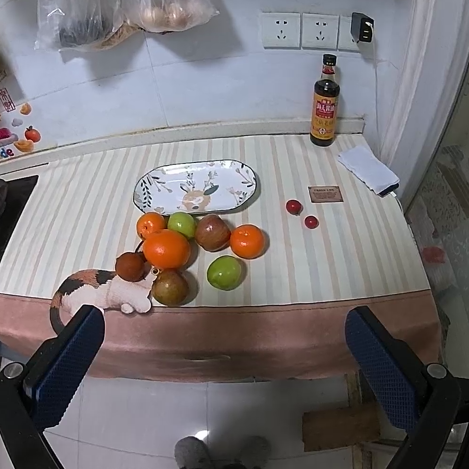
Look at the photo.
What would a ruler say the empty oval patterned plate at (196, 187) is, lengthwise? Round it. Approximately 28 cm.
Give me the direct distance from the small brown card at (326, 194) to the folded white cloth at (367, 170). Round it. Close to 13 cm.
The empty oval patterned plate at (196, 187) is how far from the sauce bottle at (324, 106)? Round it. Estimated: 36 cm.
